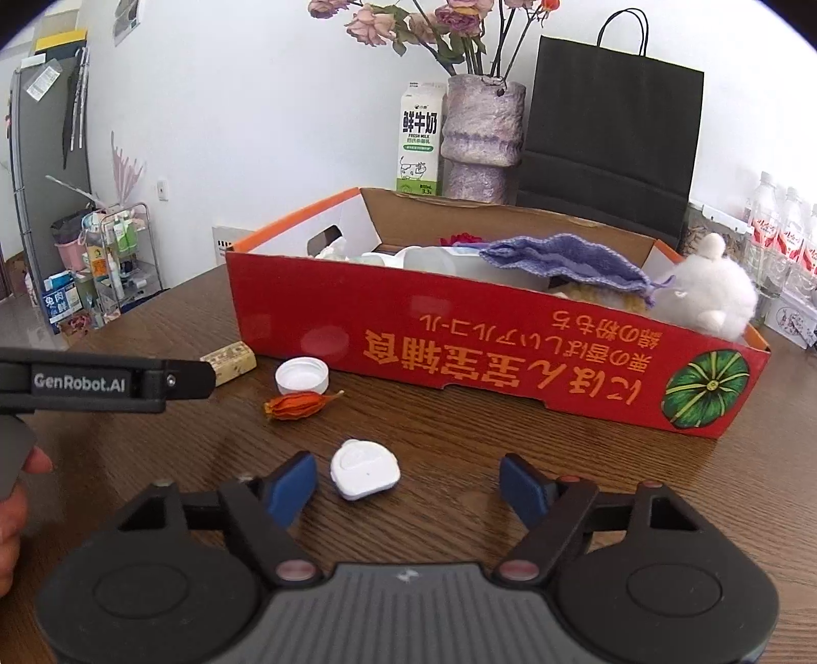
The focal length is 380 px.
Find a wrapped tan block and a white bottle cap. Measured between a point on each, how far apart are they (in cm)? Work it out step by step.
Wrapped tan block: pixel (231, 360), depth ≈ 21.1 cm
White bottle cap: pixel (302, 375), depth ≈ 20.6 cm
Difference in the image plane ≈ 4.8 cm
Depth difference = 21.1 - 20.6 = 0.5 cm
Distance = √(difference in the image plane² + depth difference²) = √(4.8² + 0.5²) = 4.8 cm
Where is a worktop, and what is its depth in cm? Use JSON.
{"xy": [459, 450], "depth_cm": 18.1}
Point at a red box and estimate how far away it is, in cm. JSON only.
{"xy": [459, 352], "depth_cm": 19.4}
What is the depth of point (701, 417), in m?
0.179
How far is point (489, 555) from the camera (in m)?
0.135
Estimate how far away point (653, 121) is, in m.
0.355
